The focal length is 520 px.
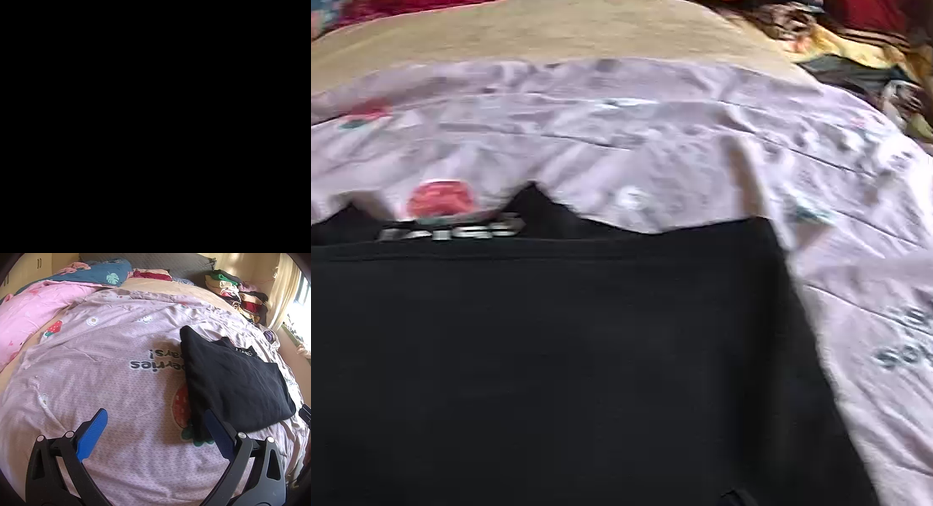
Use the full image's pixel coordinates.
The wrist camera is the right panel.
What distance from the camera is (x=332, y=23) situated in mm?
1234

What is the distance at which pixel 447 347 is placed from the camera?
23.5 cm

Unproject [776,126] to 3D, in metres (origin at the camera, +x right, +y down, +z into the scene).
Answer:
(0.175, -0.143, 0.547)

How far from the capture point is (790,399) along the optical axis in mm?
214

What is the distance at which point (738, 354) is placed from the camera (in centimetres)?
23.8

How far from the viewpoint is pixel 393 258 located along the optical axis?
0.29 metres

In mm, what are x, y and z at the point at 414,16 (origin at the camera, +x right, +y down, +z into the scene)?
(-551, -713, 1303)

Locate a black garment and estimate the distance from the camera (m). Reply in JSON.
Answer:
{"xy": [463, 399], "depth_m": 0.212}

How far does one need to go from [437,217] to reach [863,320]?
0.29m

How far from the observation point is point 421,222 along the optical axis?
0.34 meters

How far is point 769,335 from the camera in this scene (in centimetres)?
24.3

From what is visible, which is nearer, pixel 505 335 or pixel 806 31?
pixel 505 335

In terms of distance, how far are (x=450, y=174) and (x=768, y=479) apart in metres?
0.34

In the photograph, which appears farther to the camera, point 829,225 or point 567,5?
point 567,5

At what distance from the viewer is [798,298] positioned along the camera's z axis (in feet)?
0.86

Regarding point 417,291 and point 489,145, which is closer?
point 417,291

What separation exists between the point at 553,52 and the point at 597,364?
71.5 centimetres

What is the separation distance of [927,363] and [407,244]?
12.52 inches
